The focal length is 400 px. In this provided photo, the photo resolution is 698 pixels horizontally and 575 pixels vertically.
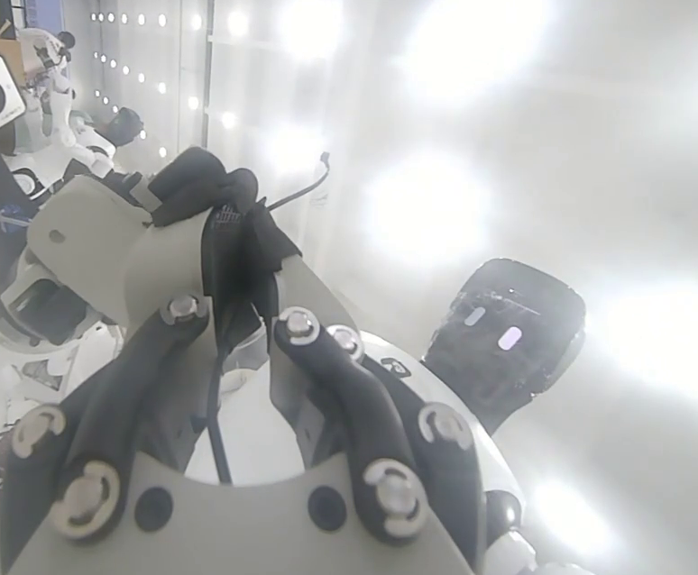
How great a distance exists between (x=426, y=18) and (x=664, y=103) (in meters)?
1.952

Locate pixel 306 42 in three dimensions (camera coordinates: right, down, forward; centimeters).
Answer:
(-52.4, -301.0, 453.4)

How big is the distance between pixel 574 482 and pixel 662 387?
1.048 m

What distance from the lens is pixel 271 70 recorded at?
493.2 centimetres

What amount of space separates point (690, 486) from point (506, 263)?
3634mm

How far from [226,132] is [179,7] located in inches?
93.70

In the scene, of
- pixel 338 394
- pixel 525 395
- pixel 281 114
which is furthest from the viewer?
pixel 281 114

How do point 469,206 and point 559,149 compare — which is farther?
point 469,206

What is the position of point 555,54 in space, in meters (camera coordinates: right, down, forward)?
(1.523, -1.819, 3.304)

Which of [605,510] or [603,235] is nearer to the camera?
[603,235]

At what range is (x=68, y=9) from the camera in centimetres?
478.5

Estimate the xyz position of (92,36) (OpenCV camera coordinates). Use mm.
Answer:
(-4070, -4012, 5123)

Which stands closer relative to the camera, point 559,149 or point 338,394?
point 338,394

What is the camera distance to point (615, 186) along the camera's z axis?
3346mm

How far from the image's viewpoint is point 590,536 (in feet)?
13.102

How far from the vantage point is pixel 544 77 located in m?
3.376

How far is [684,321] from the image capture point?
3343 millimetres

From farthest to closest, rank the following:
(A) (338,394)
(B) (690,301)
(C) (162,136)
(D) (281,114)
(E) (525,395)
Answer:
(C) (162,136) → (D) (281,114) → (B) (690,301) → (E) (525,395) → (A) (338,394)

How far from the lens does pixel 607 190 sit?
338.3 centimetres

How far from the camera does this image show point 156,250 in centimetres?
10.3

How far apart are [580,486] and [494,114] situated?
302.3cm

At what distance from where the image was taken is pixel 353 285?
16.378 feet

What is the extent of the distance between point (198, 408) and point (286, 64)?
18.371ft
